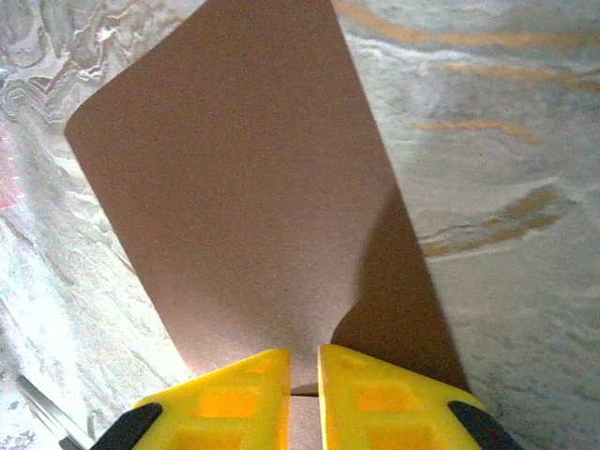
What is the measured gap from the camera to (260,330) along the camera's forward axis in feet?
0.352

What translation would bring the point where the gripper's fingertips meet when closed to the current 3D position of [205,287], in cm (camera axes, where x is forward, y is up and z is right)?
(2.5, 1.5, -3.2)

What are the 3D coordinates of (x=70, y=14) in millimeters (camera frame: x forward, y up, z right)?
(115, 67, -73)

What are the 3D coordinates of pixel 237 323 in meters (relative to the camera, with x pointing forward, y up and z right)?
(0.114, -0.031, -0.020)

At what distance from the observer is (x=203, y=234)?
10.9cm

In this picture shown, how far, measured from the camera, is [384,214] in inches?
2.73

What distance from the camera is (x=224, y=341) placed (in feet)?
0.402

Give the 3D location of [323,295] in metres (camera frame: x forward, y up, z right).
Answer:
(0.086, -0.017, 0.005)

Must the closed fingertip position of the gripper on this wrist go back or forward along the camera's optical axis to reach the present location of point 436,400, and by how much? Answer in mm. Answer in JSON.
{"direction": "back", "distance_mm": 29}

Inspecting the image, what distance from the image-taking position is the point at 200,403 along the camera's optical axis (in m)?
0.069

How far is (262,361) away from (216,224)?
1.60 inches

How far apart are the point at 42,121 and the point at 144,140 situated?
0.268 feet

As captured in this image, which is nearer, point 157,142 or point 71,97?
point 157,142

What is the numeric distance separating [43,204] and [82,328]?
8.3 centimetres

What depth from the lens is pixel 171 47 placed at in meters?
0.091

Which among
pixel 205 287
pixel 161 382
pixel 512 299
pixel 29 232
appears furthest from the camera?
pixel 29 232

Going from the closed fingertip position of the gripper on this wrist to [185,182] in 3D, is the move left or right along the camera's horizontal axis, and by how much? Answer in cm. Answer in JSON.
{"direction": "left", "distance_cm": 3.5}

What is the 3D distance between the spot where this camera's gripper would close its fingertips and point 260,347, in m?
0.022

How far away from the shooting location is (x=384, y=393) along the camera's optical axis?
0.072 m

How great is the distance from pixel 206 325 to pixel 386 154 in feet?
0.300

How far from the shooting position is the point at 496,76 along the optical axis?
0.051 meters

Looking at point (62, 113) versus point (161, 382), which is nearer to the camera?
point (62, 113)

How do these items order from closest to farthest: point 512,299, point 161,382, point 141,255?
point 512,299
point 141,255
point 161,382

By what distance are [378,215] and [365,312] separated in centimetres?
2.3

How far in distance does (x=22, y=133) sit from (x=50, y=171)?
0.090ft

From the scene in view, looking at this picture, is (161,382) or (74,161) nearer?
(74,161)

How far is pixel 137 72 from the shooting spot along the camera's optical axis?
0.340ft
